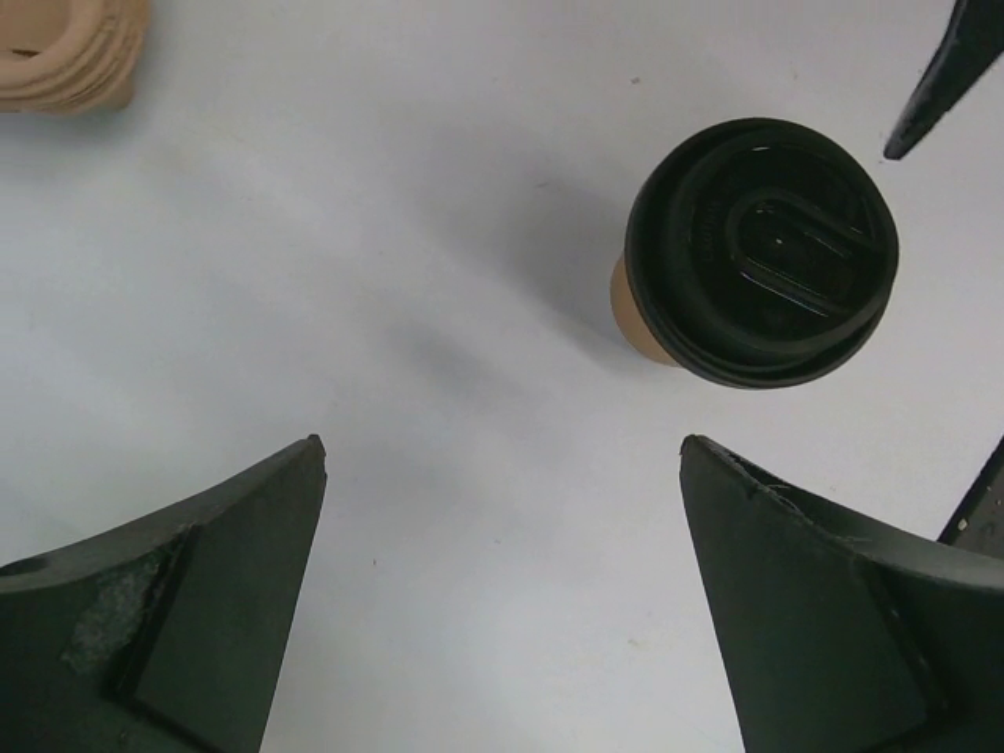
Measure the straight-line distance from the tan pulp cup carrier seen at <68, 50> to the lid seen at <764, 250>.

249 mm

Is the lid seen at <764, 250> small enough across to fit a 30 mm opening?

No

